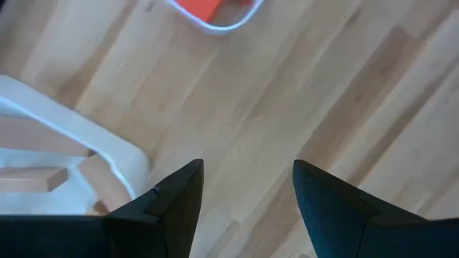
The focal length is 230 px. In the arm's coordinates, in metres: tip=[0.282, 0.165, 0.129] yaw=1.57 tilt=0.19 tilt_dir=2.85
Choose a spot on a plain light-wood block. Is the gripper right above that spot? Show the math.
Plain light-wood block: pixel (21, 179)
Where the gripper would land: (233, 126)
Gap right in the picture ≈ -0.201 m
Gap up in the picture ≈ -0.042 m
Picture right, in the arm's axes = (cos(yaw), sin(yaw)) = (cos(1.57), sin(1.57)) = (0.001, 1.000)
Picture up, in the arm's axes = (-sin(yaw), cos(yaw)) = (-1.000, 0.001)
Move = gap right × picture right + gap up × picture up = -0.201 × (0.001, 1.000) + (-0.042) × (-1.000, 0.001) = (0.042, -0.201) m
Target = tip + move = (0.282, 0.165) + (0.042, -0.201) = (0.324, -0.036) m
Length of the move = √(0.042² + (-0.201)²) = 0.205 m
Lined up (within 0.02 m)? 0.205 ≥ 0.02, so no
